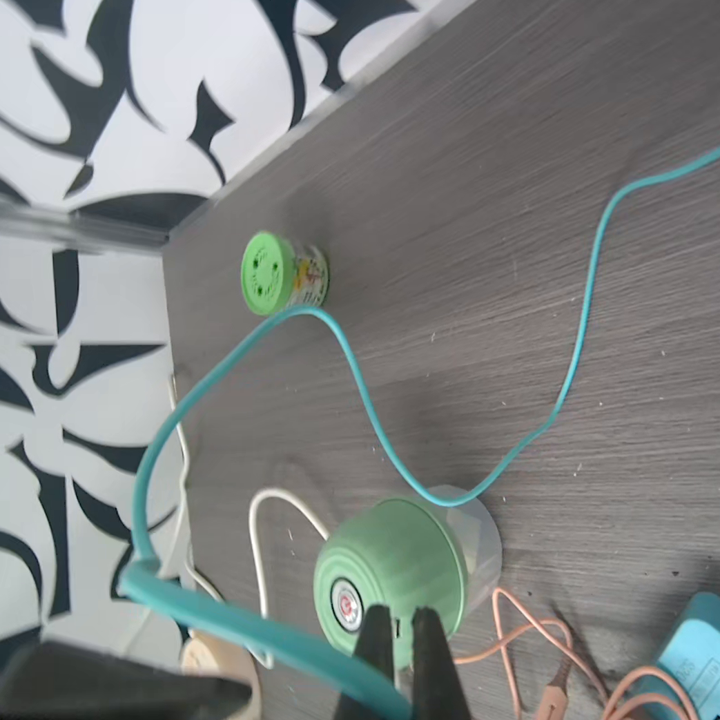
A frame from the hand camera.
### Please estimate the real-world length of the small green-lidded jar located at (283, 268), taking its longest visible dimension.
7.9 cm

